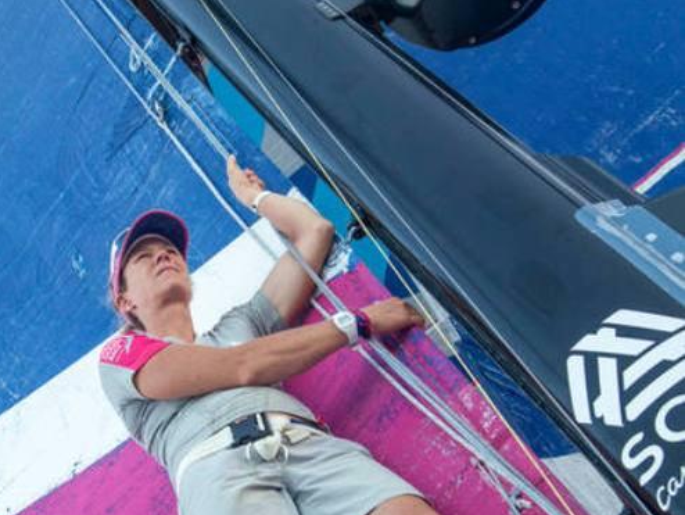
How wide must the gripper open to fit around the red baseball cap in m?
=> 0.20 m
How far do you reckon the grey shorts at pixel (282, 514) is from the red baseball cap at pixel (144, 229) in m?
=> 1.08 m
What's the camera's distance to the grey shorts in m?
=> 3.46 m
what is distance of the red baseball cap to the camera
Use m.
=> 4.34 m
